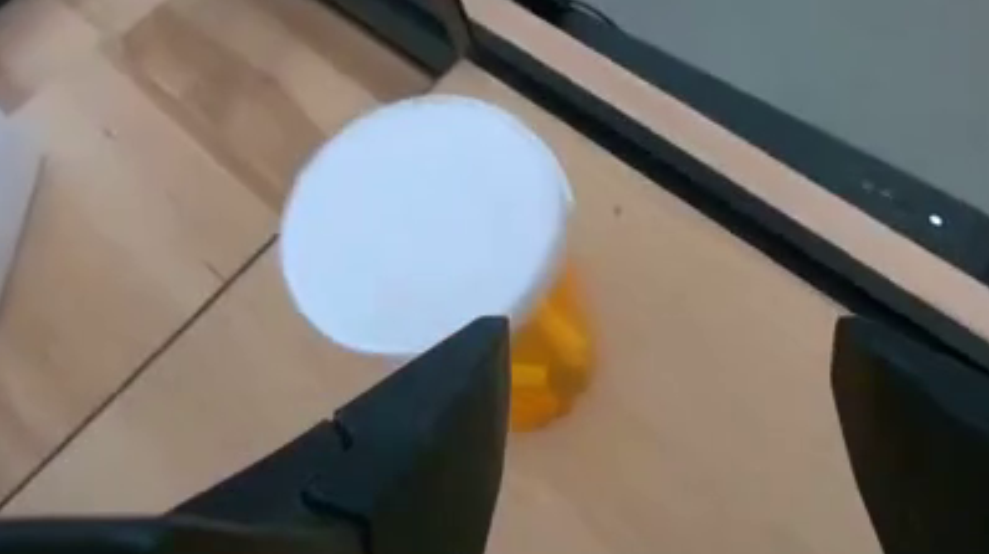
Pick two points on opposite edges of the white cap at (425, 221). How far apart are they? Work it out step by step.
Real size ≈ 4.6 cm
Opposite edges: (281, 269), (565, 176)
Size in pixels = √((565 − 281)² + (269 − 176)²) = 299 px
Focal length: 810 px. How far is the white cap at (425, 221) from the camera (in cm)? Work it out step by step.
Distance from the camera = focal length × real size / size in pixels = 810 × 4.6 / 299 = 12.5 cm
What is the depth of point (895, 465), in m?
0.089
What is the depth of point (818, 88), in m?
1.264
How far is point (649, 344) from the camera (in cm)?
18.1
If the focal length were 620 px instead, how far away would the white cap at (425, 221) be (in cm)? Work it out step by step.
Distance from the camera = focal length × real size / size in pixels = 620 × 4.6 / 299 = 9.5 cm
